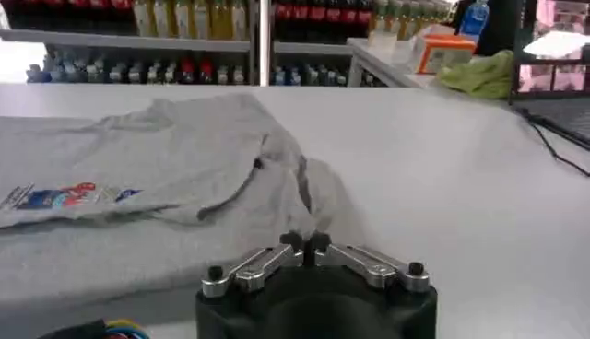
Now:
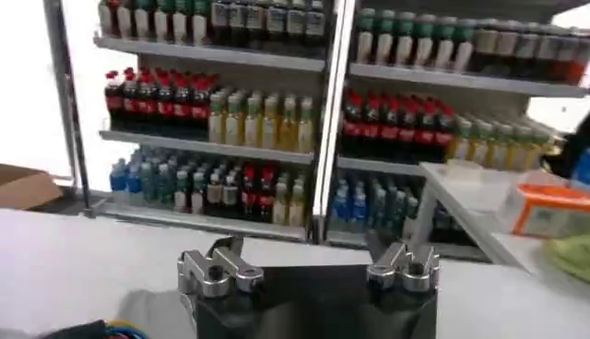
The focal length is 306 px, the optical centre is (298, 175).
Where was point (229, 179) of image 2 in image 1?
[167, 75]
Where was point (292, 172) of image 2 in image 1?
[230, 65]
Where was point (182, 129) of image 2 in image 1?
[104, 24]
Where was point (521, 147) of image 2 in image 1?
[426, 22]
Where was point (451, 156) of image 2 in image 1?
[371, 31]
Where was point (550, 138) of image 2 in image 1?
[448, 12]
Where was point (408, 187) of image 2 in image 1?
[337, 69]
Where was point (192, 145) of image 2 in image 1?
[117, 40]
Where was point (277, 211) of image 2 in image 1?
hidden
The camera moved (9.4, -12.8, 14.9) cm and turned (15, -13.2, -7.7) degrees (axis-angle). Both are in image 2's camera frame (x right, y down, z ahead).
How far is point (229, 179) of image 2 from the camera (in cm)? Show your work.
Same point in image 1: (167, 75)
Lens distortion: small
Without the rotation = (167, 75) rotated by (-15, 13.2, 7.7) degrees = (256, 152)
Parallax in x = 256 - 229 = 27 px
Pixels from centre = 256 - 298 = -42 px
Depth = (focal length · move right - pixels from centre · move ahead) / parallax = (306 · 9.4 - (-42) · 14.9) / 27 = (2876.4 - (-625.8)) / 27 = 3502.2 / 27 = 129.7 cm
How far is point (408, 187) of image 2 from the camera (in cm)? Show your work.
Same point in image 1: (337, 69)
Lens distortion: small
Without the rotation = (337, 69) rotated by (-15, 13.2, 7.7) degrees = (417, 160)
Parallax in y = 160 - 187 = -27 px
Pixels from centre = 160 - 175 = -15 px
Depth = (focal length · move down - pixels from centre · move ahead) / parallax = (306 · (-12.8) - (-15) · 14.9) / (-27) = (-3916.8 - (-223.5)) / (-27) = -3693.3 / (-27) = 136.8 cm
